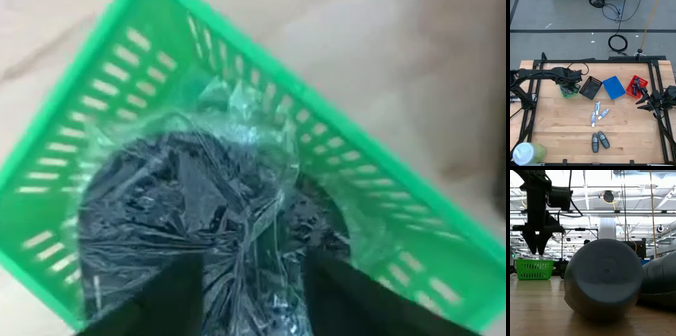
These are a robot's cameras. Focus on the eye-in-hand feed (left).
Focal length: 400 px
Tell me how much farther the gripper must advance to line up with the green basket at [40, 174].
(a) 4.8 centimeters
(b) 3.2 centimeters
(a) 4.8 centimeters
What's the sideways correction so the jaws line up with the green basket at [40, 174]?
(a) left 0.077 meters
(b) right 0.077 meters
(a) left 0.077 meters
